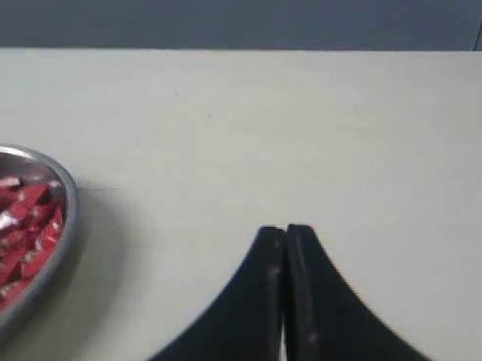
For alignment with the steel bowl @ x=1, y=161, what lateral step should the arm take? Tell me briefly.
Probably 0.241 m to the left.
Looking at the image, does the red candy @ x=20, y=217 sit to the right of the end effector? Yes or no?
No.
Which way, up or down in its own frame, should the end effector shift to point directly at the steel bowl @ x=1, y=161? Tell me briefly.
The gripper should go down.
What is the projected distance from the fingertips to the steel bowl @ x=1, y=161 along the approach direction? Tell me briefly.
That'd be 0.280 m.
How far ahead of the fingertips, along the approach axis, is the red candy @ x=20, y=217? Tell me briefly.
0.221 m or so.
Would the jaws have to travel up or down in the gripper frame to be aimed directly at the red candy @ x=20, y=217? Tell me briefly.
The gripper should go down.
